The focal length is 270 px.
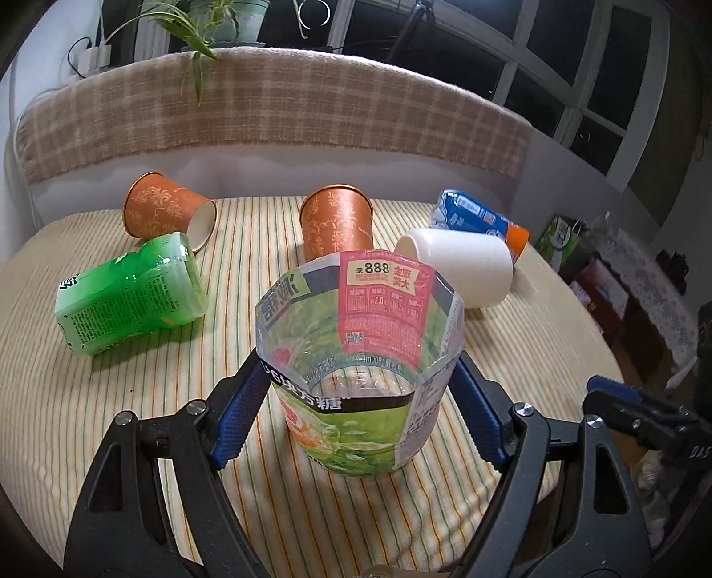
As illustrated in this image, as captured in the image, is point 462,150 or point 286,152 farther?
point 462,150

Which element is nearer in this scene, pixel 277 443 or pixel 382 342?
pixel 382 342

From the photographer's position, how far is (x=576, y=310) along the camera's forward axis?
0.315 m

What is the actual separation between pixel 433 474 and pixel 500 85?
5.313 ft

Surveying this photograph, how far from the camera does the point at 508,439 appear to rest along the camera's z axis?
0.199 ft

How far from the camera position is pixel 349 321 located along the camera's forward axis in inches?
3.54

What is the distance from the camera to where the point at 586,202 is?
0.651 m

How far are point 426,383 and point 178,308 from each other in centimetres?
15.4

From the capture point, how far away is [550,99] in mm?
1095

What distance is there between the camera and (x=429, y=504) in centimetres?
12.6

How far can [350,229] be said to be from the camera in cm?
21.5

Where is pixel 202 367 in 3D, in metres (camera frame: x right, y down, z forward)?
(-0.107, 0.060, 0.161)

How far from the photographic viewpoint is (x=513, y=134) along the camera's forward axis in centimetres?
40.4

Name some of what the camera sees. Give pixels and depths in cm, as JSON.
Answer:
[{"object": "green cut-bottle cup", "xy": [129, 298], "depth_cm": 12.8}, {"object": "white cup", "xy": [463, 271], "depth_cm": 20.9}, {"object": "orange cup", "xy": [337, 222], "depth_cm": 21.6}]

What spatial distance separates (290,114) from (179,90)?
154mm

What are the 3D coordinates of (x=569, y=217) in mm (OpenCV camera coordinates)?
(683, -205, 671)

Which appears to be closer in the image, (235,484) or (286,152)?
(235,484)

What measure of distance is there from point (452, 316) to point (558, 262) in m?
0.787
